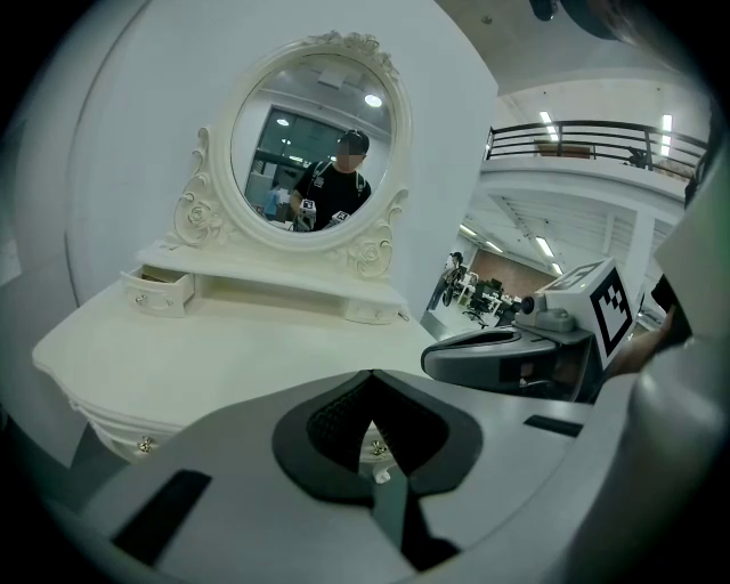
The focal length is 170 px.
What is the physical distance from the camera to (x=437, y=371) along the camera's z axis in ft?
0.388

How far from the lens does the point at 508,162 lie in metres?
1.674

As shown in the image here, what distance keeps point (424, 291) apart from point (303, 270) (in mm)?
516

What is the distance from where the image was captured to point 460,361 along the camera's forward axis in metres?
0.109

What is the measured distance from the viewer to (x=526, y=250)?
11.084 ft

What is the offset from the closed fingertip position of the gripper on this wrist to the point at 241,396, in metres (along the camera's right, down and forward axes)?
(-0.187, 0.099, 0.081)

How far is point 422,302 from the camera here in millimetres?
771

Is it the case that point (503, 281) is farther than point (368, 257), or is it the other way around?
point (503, 281)

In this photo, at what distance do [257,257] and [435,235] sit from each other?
62.4 cm

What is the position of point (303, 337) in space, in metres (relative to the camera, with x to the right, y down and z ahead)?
(-0.142, 0.106, 0.369)

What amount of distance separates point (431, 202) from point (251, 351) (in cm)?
68.7

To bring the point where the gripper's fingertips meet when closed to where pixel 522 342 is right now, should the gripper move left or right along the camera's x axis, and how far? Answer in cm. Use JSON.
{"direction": "right", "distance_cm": 10.9}

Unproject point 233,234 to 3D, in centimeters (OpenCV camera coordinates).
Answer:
(-36.0, -15.1, 38.5)

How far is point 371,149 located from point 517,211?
3966 mm

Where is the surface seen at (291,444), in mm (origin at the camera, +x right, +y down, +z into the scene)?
(-25, 51, 43)

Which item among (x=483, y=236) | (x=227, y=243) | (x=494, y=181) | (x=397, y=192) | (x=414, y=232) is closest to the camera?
(x=227, y=243)

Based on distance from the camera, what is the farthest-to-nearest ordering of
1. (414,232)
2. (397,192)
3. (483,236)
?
(483,236), (414,232), (397,192)

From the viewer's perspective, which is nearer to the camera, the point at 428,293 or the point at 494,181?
the point at 428,293

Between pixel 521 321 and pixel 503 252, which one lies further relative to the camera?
pixel 503 252

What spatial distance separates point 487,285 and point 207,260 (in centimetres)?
511.7

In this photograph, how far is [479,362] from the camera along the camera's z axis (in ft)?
0.336

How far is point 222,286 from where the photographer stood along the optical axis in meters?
0.402

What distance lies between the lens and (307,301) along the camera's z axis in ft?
1.652

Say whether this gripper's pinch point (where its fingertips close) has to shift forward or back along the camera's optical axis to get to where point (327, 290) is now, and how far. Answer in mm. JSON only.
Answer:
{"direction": "forward", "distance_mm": 315}

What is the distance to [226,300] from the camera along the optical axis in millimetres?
369

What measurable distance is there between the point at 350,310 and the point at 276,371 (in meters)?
0.260

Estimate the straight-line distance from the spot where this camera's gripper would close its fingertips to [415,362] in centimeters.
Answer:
35.6
